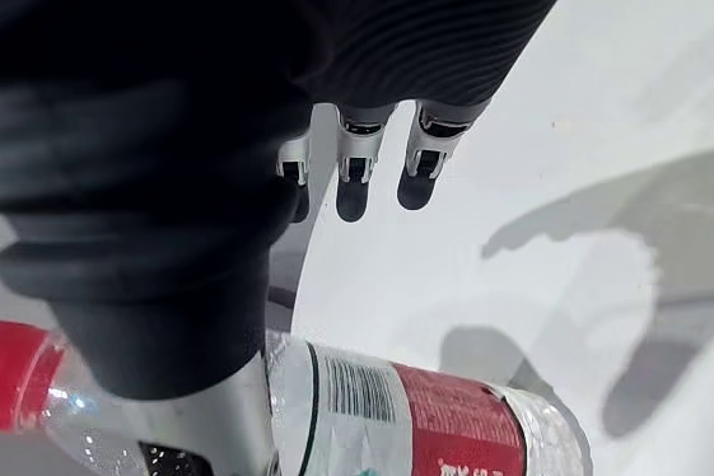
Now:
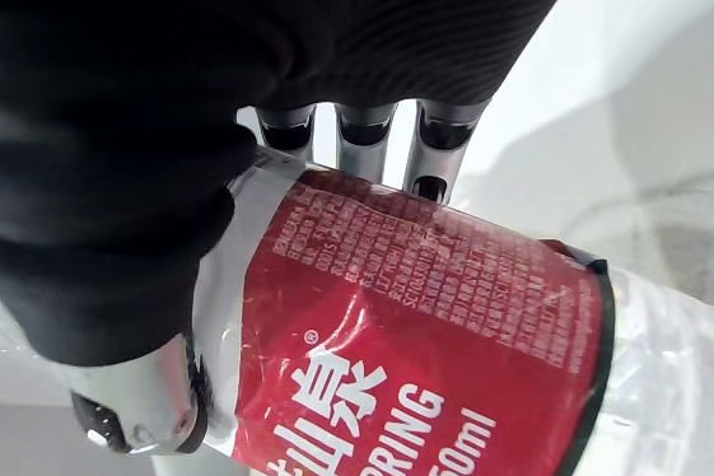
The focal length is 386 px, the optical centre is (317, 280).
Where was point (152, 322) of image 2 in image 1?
on the gripper
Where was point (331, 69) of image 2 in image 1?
on the gripper
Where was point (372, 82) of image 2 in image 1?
on the gripper
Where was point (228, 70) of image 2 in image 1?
on the gripper
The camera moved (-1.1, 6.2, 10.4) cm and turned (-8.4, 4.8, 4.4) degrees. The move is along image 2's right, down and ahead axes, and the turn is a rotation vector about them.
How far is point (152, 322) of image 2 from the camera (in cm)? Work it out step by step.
In image 1: it moves with the camera, so can't triangulate
Depth by eye ≈ 6.5 cm
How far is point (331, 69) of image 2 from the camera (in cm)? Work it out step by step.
In image 1: it moves with the camera, so can't triangulate
Depth by eye ≈ 6.6 cm
